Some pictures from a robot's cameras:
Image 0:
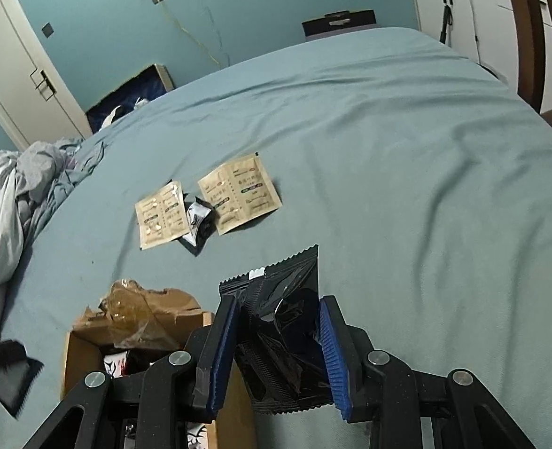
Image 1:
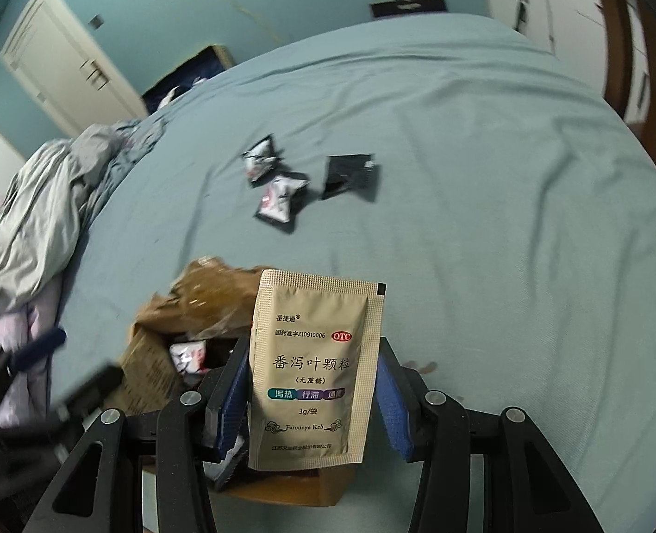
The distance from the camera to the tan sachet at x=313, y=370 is 0.096 m.
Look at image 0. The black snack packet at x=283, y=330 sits 0.106 m from the camera.
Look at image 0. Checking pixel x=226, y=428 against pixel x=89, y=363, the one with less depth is pixel x=226, y=428.
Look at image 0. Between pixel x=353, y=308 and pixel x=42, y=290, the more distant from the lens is pixel x=42, y=290.
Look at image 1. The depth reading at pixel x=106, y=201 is 0.552 m.
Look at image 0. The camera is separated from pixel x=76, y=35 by 1.271 m.
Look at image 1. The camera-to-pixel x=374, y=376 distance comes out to 0.102 m.
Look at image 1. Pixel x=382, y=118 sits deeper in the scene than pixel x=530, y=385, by 0.188 m.
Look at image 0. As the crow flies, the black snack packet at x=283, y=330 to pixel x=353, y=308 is 0.155 m.
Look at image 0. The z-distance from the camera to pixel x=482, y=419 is 0.046 m.
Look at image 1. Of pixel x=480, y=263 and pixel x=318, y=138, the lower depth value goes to pixel x=480, y=263.
